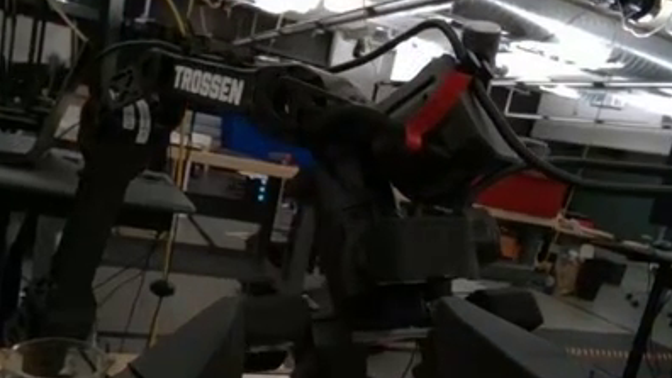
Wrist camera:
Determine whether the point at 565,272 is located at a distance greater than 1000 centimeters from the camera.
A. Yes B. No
B
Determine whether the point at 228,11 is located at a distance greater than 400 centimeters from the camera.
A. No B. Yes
B
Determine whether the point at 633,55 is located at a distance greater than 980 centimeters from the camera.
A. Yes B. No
B
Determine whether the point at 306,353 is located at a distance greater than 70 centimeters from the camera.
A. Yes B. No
B
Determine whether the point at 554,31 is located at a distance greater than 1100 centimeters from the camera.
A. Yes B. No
B
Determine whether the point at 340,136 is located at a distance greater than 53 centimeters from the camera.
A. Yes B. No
B
